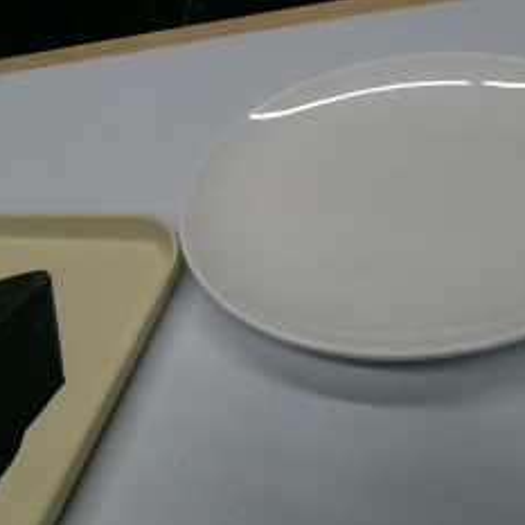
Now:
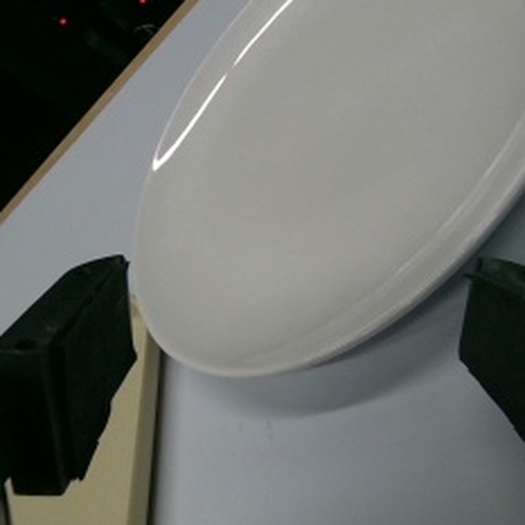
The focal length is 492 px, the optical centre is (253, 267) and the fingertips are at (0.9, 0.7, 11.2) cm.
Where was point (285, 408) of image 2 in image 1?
[295, 379]
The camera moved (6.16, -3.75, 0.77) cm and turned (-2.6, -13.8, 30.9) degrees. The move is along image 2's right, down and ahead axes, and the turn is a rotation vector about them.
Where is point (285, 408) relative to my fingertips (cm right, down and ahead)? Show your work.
In image 1: (295, 379)
Lens distortion: small
Without the rotation = (295, 379) rotated by (2.6, 13.8, -30.9) degrees = (463, 291)
Shift in x = 463 - 285 = 178 px
Pixels from centre = 463 - 253 = 210 px
Depth = (focal length * move right - pixels from centre * move ahead) / shift = (492 * 6.16 - 210 * 0.77) / 178 = (3030.72 - 161.7) / 178 = 2869.02 / 178 = 16.1 cm
Right of the camera = (x - centre x) * depth / focal length = (285 - 253) * 16.1 / 492 = 1.0 cm
Down from the camera = (y - centre y) * depth / focal length = (408 - 267) * 16.1 / 492 = 4.6 cm
From the fingertips = (right, down, depth) - fingertips = (1.0, 4.6, 16.1) - (0.9, 0.7, 11.2) = (0.1, 3.9, 4.9) cm
If I closed now, would that point be between the fingertips? no
